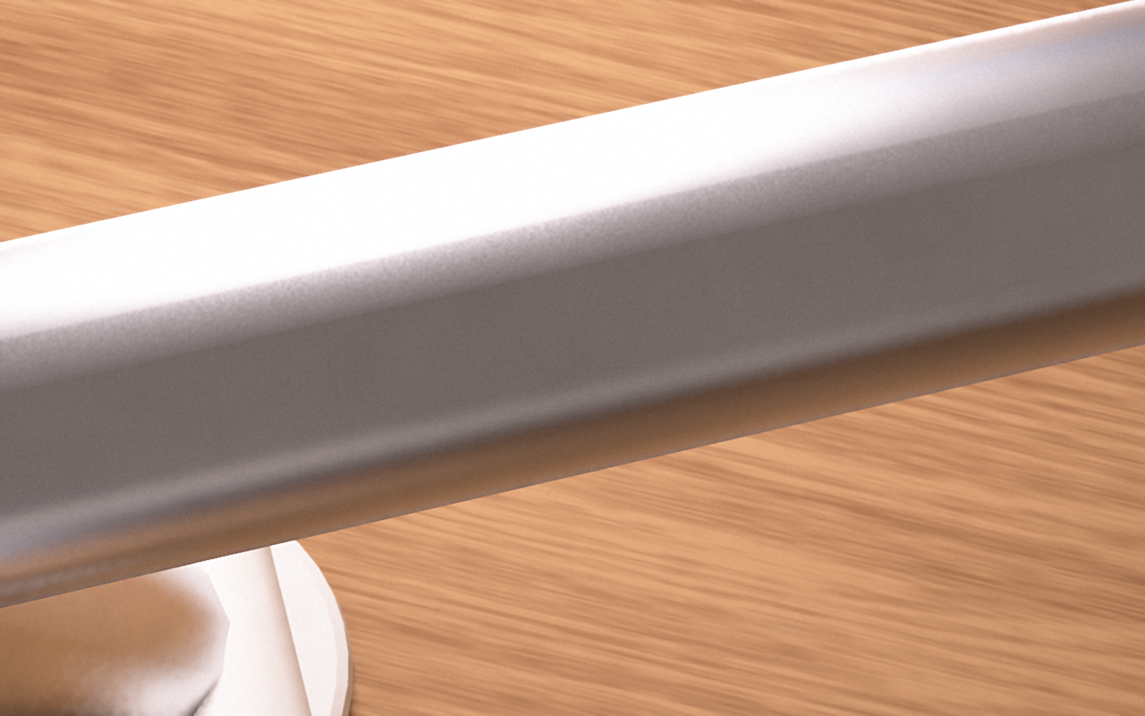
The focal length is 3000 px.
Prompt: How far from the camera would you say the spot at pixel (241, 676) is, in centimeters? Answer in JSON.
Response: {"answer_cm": 103.0}

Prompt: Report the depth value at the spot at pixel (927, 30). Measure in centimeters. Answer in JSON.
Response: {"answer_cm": 121.7}

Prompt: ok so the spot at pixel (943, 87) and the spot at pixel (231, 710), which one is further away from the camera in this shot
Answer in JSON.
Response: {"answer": "spot at pixel (231, 710)"}

